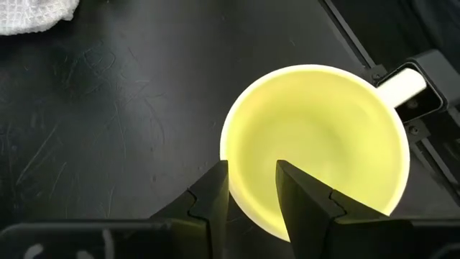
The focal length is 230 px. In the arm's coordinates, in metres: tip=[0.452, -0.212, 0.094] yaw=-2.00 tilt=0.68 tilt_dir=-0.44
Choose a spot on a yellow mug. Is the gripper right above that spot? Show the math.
Yellow mug: at (312, 118)
Where the gripper would land: (243, 190)
Offset right in the picture ≈ 0.046 m
Offset up in the picture ≈ 0.045 m
Picture right, in the arm's axes = (cos(yaw), sin(yaw)) = (cos(-2.00), sin(-2.00)) = (-0.416, -0.909)
Picture up, in the arm's axes = (-sin(yaw), cos(yaw)) = (0.909, -0.416)
Move = offset right * picture right + offset up * picture up = 0.046 * (-0.416, -0.909) + 0.045 * (0.909, -0.416) = (0.022, -0.061) m
Target = tip + move = (0.452, -0.212) + (0.022, -0.061) = (0.474, -0.273) m
Distance to move = sqrt(0.022^2 + (-0.061)^2) = 0.065 m
Lined up (within 0.02 m)? 0.065 >= 0.02, so no
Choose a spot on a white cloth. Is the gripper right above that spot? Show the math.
White cloth: at (27, 15)
Where the gripper would land: (243, 190)
Offset right in the picture ≈ -0.210 m
Offset up in the picture ≈ 0.164 m
Picture right, in the arm's axes = (cos(yaw), sin(yaw)) = (cos(-2.00), sin(-2.00)) = (-0.416, -0.909)
Picture up, in the arm's axes = (-sin(yaw), cos(yaw)) = (0.909, -0.416)
Move = offset right * picture right + offset up * picture up = -0.210 * (-0.416, -0.909) + 0.164 * (0.909, -0.416) = (0.236, 0.123) m
Target = tip + move = (0.452, -0.212) + (0.236, 0.123) = (0.688, -0.089) m
Distance to move = sqrt(0.236^2 + 0.123^2) = 0.266 m
Lined up (within 0.02 m)? 0.266 >= 0.02, so no
